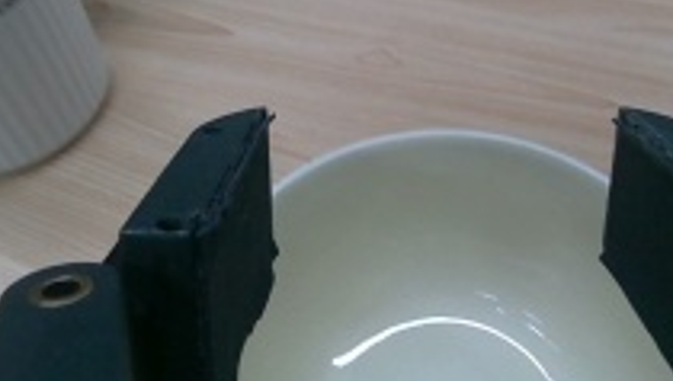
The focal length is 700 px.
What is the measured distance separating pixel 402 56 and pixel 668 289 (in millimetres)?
231

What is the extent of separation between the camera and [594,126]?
0.266m

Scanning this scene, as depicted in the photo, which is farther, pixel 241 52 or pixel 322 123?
pixel 241 52

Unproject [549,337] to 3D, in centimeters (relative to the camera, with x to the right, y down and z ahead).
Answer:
(6.2, 4.3, 20.5)

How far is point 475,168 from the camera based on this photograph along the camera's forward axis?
0.612 ft

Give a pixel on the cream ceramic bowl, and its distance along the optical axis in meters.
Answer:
(459, 372), 0.210 meters

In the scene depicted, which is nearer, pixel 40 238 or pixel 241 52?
pixel 40 238

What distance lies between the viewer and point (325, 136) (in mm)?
281

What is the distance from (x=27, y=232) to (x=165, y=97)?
77 mm

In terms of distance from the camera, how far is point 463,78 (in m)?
0.289

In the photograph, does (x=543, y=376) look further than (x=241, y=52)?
No

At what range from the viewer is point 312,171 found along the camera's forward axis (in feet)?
0.600

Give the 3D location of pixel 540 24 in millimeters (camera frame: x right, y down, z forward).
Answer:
(92, -75, 304)

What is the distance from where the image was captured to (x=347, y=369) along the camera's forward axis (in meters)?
0.210

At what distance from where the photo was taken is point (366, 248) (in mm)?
203

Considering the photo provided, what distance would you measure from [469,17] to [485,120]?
0.063 m

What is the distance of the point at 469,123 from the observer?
0.903 ft
